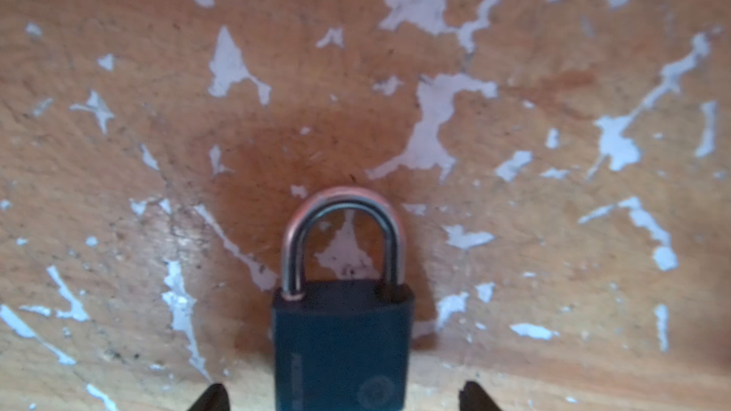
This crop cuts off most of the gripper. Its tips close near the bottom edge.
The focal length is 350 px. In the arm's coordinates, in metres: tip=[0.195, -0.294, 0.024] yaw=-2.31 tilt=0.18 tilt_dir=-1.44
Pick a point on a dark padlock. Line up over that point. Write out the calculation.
Dark padlock: pixel (339, 355)
Where the gripper would land: (338, 402)
Error right in the image: about 0.001 m
Error up in the image: about 0.016 m
Image right, in the arm's axes = (cos(yaw), sin(yaw)) = (cos(-2.31), sin(-2.31)) = (-0.674, -0.739)
Image up, in the arm's axes = (-sin(yaw), cos(yaw)) = (0.739, -0.674)
Move = error right * image right + error up * image up = 0.001 * (-0.674, -0.739) + 0.016 * (0.739, -0.674) = (0.011, -0.012) m
Target = tip + move = (0.195, -0.294) + (0.011, -0.012) = (0.206, -0.306) m
Distance to move = sqrt(0.011^2 + (-0.012)^2) = 0.016 m
Already lined up (within 0.02 m)? 0.016 < 0.02, so yes
